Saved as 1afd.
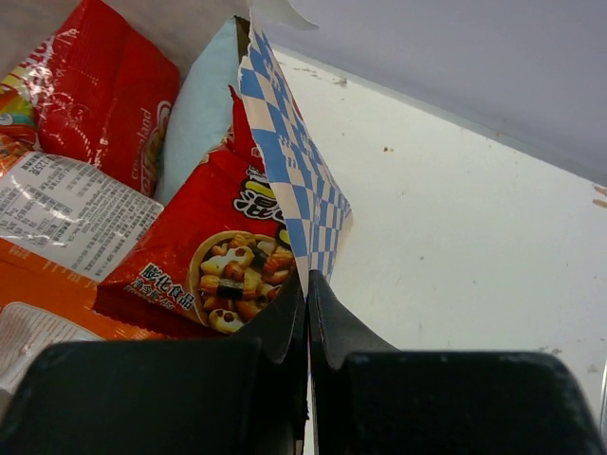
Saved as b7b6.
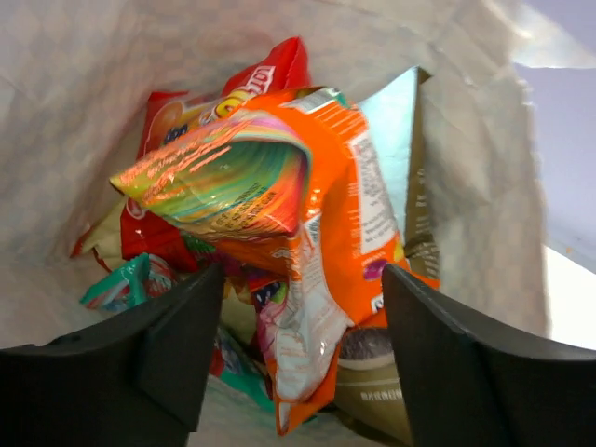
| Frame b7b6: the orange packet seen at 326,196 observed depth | 143mm |
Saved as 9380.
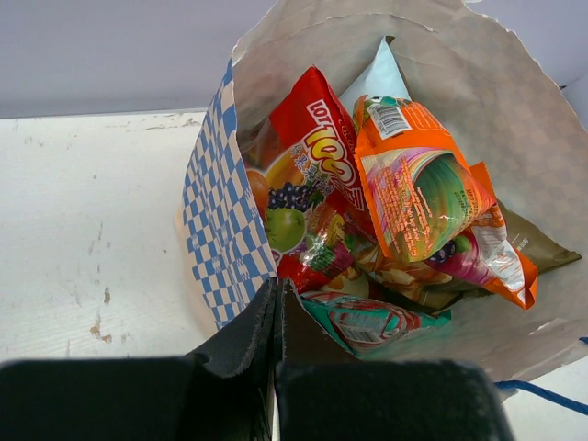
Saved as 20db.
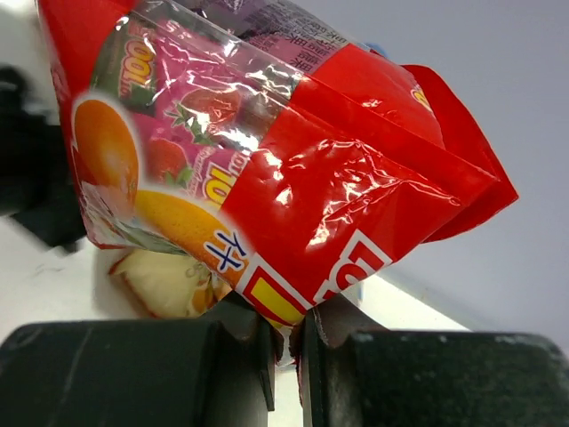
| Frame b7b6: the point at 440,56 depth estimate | 213mm |
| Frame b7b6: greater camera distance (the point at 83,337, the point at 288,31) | The point at 288,31 |
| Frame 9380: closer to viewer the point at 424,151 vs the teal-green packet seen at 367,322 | The point at 424,151 |
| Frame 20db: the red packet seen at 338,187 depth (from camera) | 78mm |
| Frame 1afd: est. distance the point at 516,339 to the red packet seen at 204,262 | 449mm |
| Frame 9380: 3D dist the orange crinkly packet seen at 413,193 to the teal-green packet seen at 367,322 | 102mm |
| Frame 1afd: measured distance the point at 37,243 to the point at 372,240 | 343mm |
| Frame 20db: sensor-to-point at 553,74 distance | 336mm |
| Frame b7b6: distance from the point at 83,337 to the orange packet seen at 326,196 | 94mm |
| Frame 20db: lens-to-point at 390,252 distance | 80mm |
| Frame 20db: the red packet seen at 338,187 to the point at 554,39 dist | 367mm |
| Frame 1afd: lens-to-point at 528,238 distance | 488mm |
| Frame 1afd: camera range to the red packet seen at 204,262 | 158mm |
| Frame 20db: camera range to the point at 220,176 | 81mm |
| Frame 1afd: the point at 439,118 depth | 486mm |
